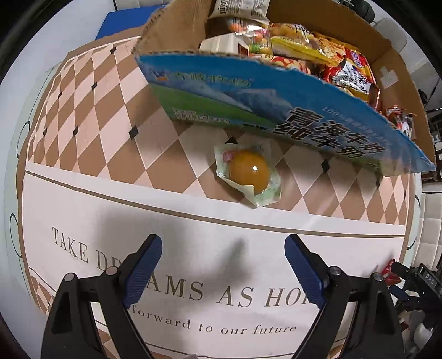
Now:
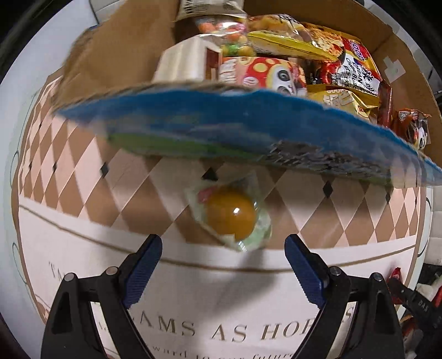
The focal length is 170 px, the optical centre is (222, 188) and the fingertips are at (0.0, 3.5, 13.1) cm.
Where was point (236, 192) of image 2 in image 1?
[254, 153]
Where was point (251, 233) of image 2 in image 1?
[265, 191]
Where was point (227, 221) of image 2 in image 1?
[247, 175]
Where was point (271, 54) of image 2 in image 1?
[285, 56]
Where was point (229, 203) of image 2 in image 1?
[249, 161]
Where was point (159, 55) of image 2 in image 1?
[198, 43]
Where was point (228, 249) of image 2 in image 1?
[243, 205]
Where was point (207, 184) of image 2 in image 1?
[231, 146]
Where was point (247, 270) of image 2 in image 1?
[258, 227]
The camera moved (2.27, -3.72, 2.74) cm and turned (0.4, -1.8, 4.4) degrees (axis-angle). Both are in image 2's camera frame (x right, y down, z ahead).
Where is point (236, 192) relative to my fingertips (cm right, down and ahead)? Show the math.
Same point in image 1: (254, 153)
Lens distortion: small
Without the rotation = (254, 153) rotated by (-0.4, 1.8, -4.4) degrees = (257, 151)
Disparity in y = 151 - 192 = -41 px
Pixels from centre = 151 - 188 = -37 px
Depth = (focal length * move down - pixels from centre * move ahead) / disparity = (170 * (-3.72) - (-37) * 2.74) / (-41) = (-632.4 - (-101.38)) / (-41) = -531.02 / (-41) = 13.0 cm
Right of the camera = (x - centre x) * depth / focal length = (236 - 222) * 13.0 / 170 = 1.1 cm
Down from the camera = (y - centre y) * depth / focal length = (192 - 188) * 13.0 / 170 = 0.3 cm
Offset = (right, down, depth) - fingertips = (1.1, 0.3, 13.0) - (0.0, 3.5, 13.1) = (1.1, -3.2, -0.1) cm
Between the fingers? no
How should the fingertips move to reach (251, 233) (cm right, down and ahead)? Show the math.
Same point in image 1: (265, 191)
Lens distortion: small
Without the rotation = (265, 191) rotated by (-0.4, 1.8, -4.4) degrees = (271, 189)
Disparity in y = 189 - 233 = -44 px
Pixels from centre = 189 - 188 = 1 px
Depth = (focal length * move down - pixels from centre * move ahead) / disparity = (170 * (-3.72) - 1 * 2.74) / (-44) = (-632.4 - 2.74) / (-44) = -635.14 / (-44) = 14.4 cm
Right of the camera ~ 2.6 cm
Down from the camera ~ 4.0 cm
Offset = (right, down, depth) - fingertips = (2.6, 4.0, 14.4) - (0.0, 3.5, 13.1) = (2.6, 0.5, 1.3) cm
Between the fingers? maybe
